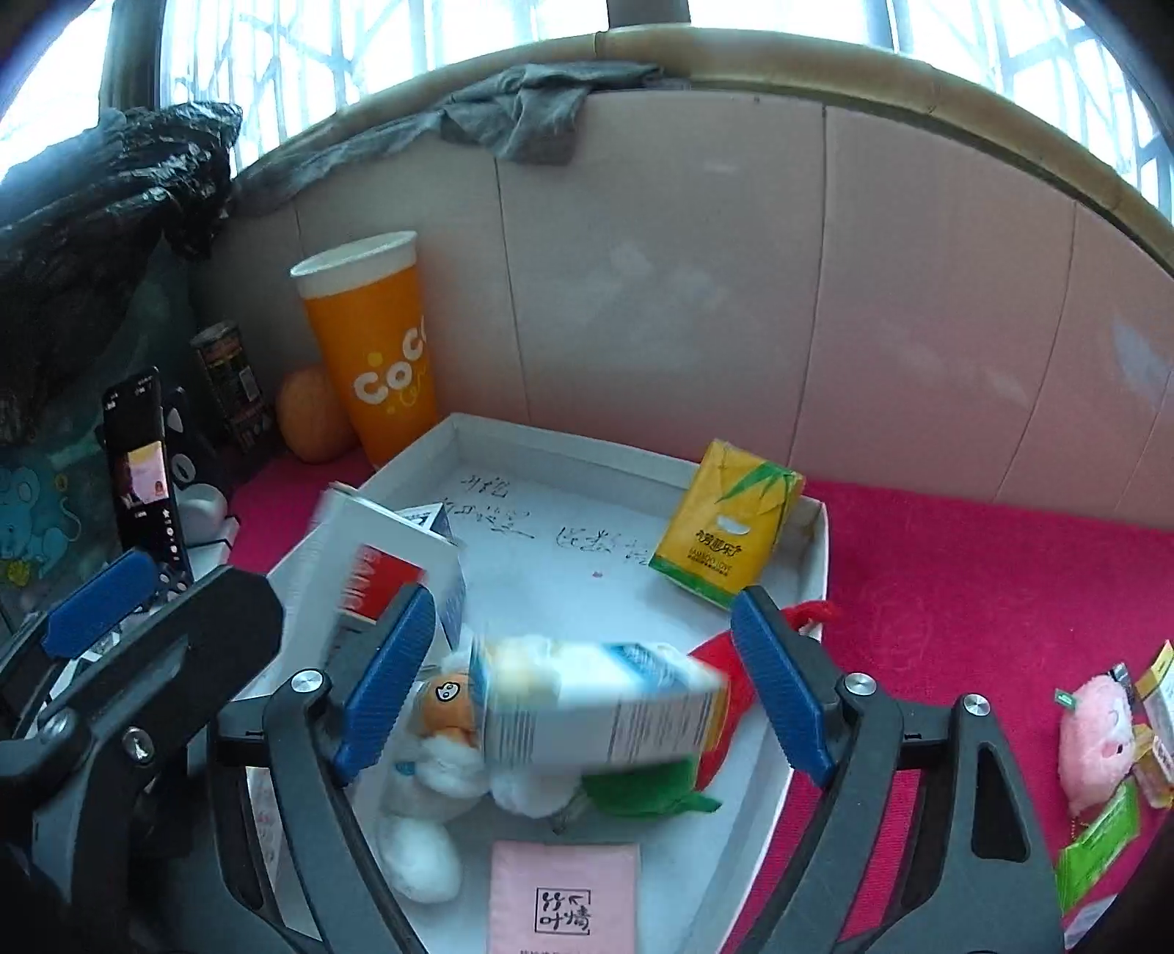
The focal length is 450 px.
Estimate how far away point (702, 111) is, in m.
0.181
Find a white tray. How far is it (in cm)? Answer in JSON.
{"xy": [556, 521], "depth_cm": 27.6}
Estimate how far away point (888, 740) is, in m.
0.054
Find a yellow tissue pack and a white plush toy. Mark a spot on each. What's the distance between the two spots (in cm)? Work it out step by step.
Yellow tissue pack: pixel (715, 548), depth ≈ 20.5 cm
White plush toy: pixel (438, 780), depth ≈ 11.5 cm
Difference across the image ≈ 12.5 cm
Depth difference = 20.5 − 11.5 = 9.0 cm
Distance = √(difference across the image² + depth difference²) = √(12.5² + 9.0²) = 15.4 cm
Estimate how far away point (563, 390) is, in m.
0.321
